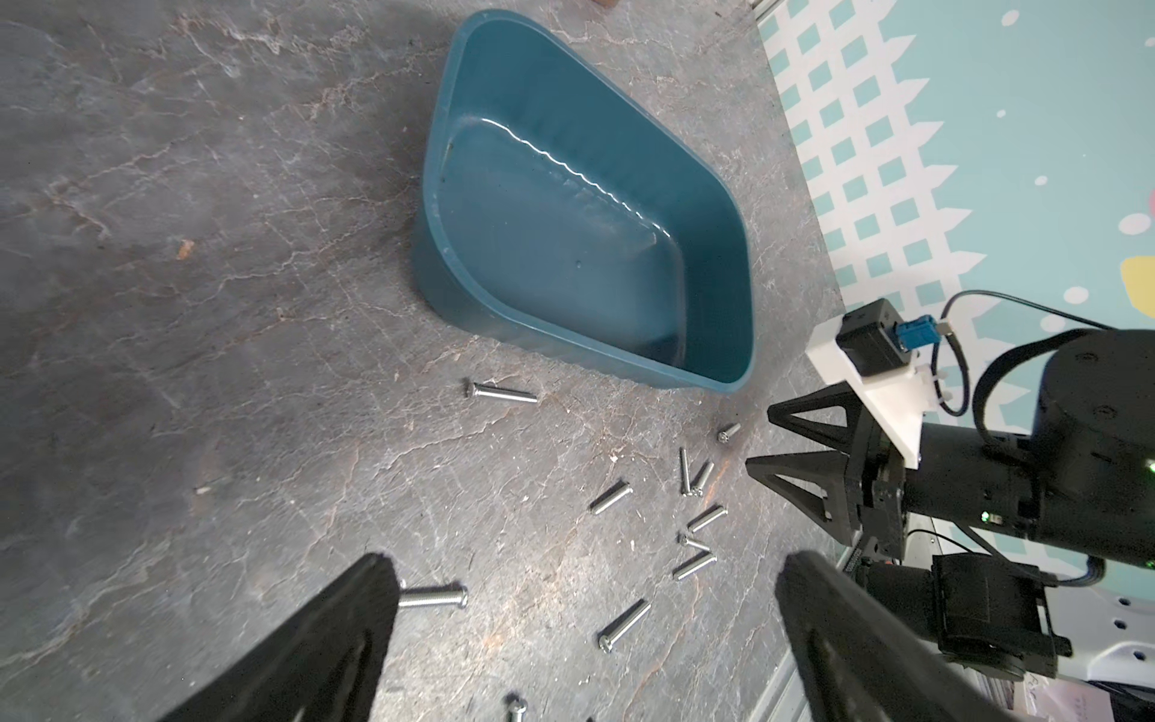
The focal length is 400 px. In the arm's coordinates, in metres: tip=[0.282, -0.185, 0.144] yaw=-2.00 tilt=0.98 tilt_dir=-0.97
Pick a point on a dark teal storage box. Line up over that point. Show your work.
Dark teal storage box: pixel (579, 234)
Spot straight below the gripper: (419, 537)
Gap right in the picture: about 0.087 m
Gap up in the picture: about 0.186 m
Picture right, in the arm's axes = (cos(yaw), sin(yaw)) = (cos(-2.00), sin(-2.00)) = (-0.416, -0.909)
Picture up, in the arm's axes = (-sin(yaw), cos(yaw)) = (0.909, -0.416)
Move = gap right * picture right + gap up * picture up = 0.087 * (-0.416, -0.909) + 0.186 * (0.909, -0.416) = (0.133, -0.156) m
New position = tip + move = (0.282, -0.185) + (0.133, -0.156) = (0.415, -0.341) m
Length of the move = sqrt(0.133^2 + (-0.156)^2) = 0.205 m
Lined up before the move (within 0.02 m)? 0.205 >= 0.02, so no
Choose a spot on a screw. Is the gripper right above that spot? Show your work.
Screw: pixel (611, 635)
Spot straight below the gripper: (419, 537)
Gap right in the picture: about 0.116 m
Gap up in the picture: about -0.056 m
Picture right, in the arm's axes = (cos(yaw), sin(yaw)) = (cos(-2.00), sin(-2.00)) = (-0.416, -0.909)
Picture up, in the arm's axes = (-sin(yaw), cos(yaw)) = (0.909, -0.416)
Move = gap right * picture right + gap up * picture up = 0.116 * (-0.416, -0.909) + (-0.056) * (0.909, -0.416) = (-0.099, -0.082) m
New position = tip + move = (0.282, -0.185) + (-0.099, -0.082) = (0.183, -0.267) m
Length of the move = sqrt((-0.099)^2 + (-0.082)^2) = 0.129 m
Lined up (within 0.02 m)? 0.129 >= 0.02, so no
